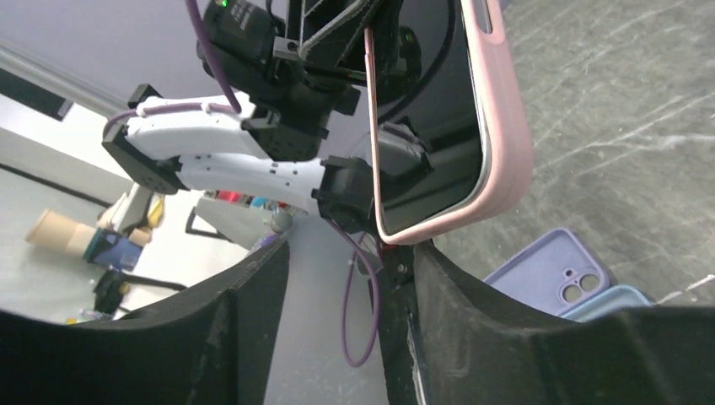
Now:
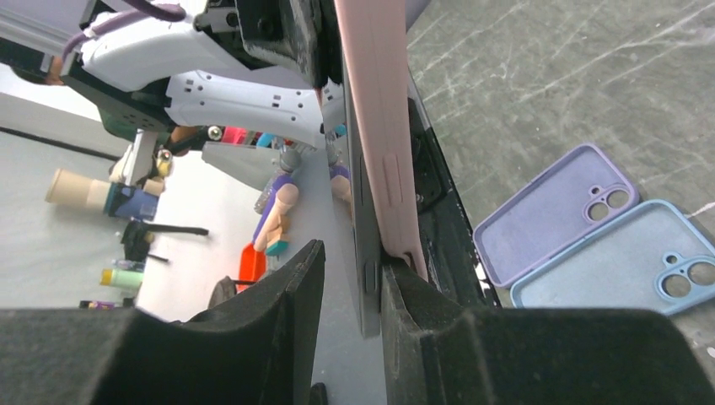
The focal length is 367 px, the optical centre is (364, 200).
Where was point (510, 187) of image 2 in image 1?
[490, 265]
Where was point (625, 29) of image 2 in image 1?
[593, 130]
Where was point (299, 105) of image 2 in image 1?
[294, 172]
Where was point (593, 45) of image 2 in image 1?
[566, 141]
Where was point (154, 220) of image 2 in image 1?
[133, 271]
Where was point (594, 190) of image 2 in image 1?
[568, 272]
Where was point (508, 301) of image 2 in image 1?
hidden
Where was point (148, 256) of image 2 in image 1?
[119, 309]
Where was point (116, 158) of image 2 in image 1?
[108, 204]
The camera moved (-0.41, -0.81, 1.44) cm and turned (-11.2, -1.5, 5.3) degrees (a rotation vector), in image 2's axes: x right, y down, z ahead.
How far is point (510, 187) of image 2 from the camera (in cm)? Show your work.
Same point in image 1: (490, 265)
Lens distortion: small
Without the rotation = (490, 265) rotated by (11.2, 1.5, -5.3) degrees = (501, 181)
Disparity in x = 501 - 510 = -9 px, too small to triangulate
Depth ~ 39.5 cm
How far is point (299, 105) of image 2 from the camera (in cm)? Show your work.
Same point in image 1: (294, 172)
Lens distortion: small
Without the rotation = (294, 172) rotated by (11.2, 1.5, -5.3) degrees = (296, 105)
Disparity in x = 296 - 299 = -3 px, too small to triangulate
Depth ~ 44.5 cm
